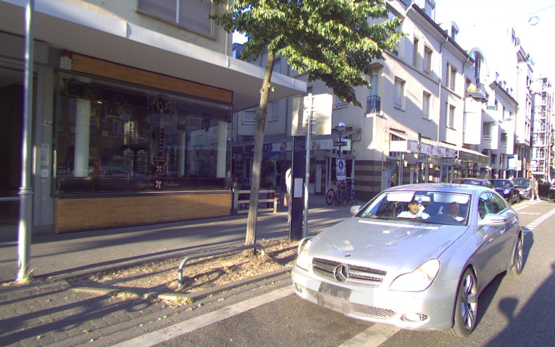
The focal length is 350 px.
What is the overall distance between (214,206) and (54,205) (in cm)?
392

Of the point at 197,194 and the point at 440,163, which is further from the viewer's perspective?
the point at 440,163

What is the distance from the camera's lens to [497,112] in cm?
3232

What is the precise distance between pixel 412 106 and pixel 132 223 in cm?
1681

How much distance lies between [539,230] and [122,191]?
10.9m

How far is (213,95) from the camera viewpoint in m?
10.1

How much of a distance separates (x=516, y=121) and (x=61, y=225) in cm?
4401

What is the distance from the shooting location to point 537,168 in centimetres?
5292

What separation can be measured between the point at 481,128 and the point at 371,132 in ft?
64.8

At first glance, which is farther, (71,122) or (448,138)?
(448,138)

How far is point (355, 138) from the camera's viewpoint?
59.8 feet

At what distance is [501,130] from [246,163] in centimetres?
2773

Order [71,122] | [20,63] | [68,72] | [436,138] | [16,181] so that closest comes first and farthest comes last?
[20,63] → [68,72] → [16,181] → [71,122] → [436,138]

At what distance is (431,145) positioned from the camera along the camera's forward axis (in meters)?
18.9

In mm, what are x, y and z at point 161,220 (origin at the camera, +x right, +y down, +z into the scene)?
(-2898, 1129, 8987)

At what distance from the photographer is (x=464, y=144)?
28.1 m

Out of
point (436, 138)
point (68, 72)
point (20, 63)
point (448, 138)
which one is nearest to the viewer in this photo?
point (20, 63)

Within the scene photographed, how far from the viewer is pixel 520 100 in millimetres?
41959

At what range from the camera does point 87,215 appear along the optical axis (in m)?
7.77

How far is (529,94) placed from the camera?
43441 millimetres

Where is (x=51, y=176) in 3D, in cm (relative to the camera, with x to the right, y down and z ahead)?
(-460, 7, 739)

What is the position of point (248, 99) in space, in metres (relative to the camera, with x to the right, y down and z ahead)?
(-0.97, -2.43, 12.03)

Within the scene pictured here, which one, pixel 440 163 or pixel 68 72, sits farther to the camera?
pixel 440 163
